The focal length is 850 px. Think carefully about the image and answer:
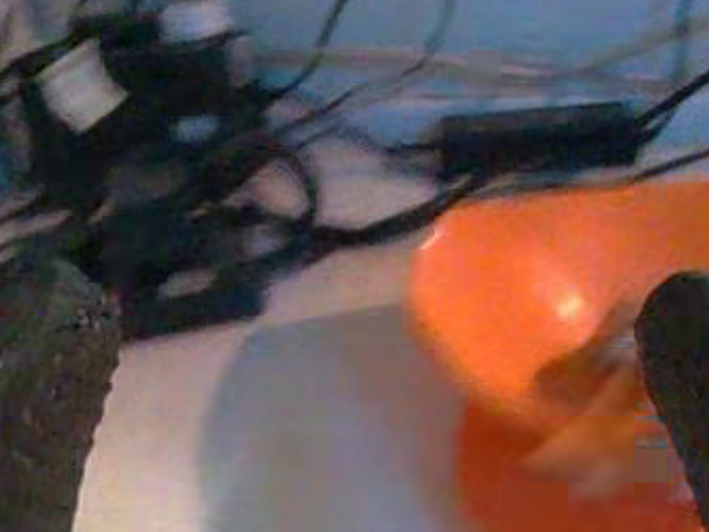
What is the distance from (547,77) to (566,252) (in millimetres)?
263

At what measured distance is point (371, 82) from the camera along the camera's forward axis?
2.050 ft

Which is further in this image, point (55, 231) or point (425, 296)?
point (55, 231)

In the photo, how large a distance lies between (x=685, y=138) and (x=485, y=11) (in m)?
0.159

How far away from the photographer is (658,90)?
1.854ft

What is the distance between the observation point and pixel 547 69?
58.2 centimetres

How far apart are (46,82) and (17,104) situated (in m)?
0.060

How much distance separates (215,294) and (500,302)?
0.150 m

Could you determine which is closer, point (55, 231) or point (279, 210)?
point (55, 231)

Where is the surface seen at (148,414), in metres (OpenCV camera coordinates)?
(-0.089, 0.065, 0.362)

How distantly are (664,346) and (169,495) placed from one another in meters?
0.249

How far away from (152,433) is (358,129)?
1.136 ft

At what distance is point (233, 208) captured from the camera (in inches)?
20.81

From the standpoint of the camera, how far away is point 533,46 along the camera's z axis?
0.579m

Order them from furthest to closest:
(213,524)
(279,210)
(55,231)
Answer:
(279,210), (55,231), (213,524)

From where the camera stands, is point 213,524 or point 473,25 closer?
point 213,524

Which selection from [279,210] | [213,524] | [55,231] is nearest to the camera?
[213,524]

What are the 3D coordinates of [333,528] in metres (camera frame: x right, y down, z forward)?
(-0.007, 0.089, 0.287)

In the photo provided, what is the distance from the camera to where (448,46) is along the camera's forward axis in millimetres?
597

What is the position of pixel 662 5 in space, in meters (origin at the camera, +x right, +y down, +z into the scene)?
(0.196, -0.167, 0.541)

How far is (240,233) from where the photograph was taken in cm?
45.0

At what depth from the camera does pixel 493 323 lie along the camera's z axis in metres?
0.320

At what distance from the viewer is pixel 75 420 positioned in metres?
0.085
